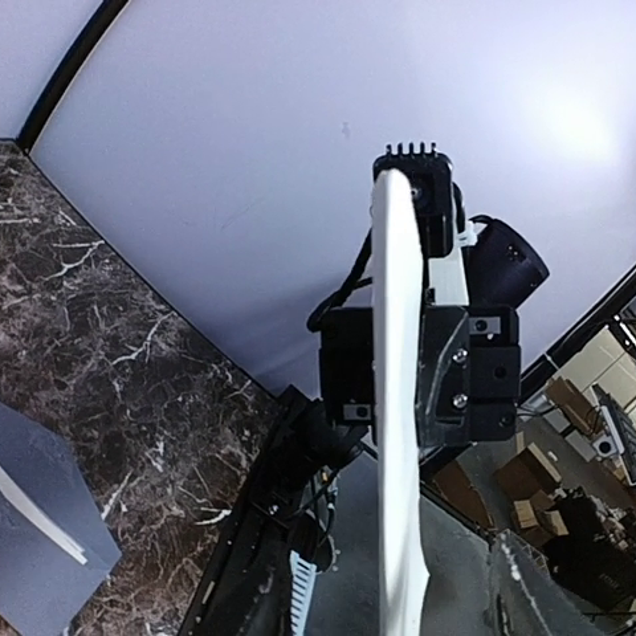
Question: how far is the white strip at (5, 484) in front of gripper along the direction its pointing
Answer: 13.2 cm

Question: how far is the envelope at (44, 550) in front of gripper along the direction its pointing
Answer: 10.3 cm

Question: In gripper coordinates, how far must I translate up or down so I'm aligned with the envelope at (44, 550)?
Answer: down 19.4 cm

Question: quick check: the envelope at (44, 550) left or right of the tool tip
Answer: left

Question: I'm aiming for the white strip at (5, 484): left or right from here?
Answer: left

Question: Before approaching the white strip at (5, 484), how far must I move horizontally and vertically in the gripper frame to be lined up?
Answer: left 32.4 cm, down 15.4 cm

